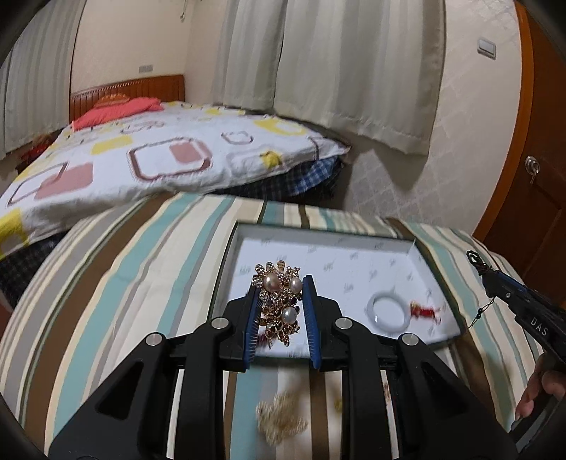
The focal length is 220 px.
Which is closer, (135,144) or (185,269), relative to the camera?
(185,269)

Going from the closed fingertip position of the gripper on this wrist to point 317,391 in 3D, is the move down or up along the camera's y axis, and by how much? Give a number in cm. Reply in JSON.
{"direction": "down", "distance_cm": 13.1}

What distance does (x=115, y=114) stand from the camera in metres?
1.256

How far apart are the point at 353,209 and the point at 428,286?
85.0cm

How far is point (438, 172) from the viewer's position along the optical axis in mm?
729

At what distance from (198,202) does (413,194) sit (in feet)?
2.851

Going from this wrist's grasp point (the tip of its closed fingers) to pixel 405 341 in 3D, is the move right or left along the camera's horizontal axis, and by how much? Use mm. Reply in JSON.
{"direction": "right", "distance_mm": 42}

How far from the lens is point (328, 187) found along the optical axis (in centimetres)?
110.7

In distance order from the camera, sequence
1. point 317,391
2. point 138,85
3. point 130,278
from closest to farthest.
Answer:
point 317,391 < point 130,278 < point 138,85

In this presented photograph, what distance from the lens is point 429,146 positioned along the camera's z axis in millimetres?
715

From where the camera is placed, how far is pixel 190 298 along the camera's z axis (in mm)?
249

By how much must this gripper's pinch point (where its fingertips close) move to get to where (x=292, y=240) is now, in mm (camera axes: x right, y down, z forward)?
(15, -15, 230)

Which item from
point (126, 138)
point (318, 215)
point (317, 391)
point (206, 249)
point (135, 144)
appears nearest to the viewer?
point (317, 391)

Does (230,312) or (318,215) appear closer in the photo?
(230,312)

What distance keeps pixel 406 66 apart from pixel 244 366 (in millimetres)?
950

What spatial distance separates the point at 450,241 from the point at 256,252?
0.513 m

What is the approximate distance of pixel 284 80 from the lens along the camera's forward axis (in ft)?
3.358

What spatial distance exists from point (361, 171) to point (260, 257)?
853 millimetres

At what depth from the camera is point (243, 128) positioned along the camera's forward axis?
0.859m

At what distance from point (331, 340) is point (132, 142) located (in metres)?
0.873

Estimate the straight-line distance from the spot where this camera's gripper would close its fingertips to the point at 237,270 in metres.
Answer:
0.183

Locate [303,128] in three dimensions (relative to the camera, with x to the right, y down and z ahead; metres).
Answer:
(0.100, -0.500, 1.010)

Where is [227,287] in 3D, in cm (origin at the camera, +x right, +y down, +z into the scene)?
(-7.3, 7.7, 27.1)

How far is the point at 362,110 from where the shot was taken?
82.7 centimetres

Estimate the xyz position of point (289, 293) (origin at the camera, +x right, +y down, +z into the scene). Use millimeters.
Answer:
(4, 39, 128)

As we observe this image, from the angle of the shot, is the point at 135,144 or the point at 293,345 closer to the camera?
the point at 293,345

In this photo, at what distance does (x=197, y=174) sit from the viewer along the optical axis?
0.569 metres
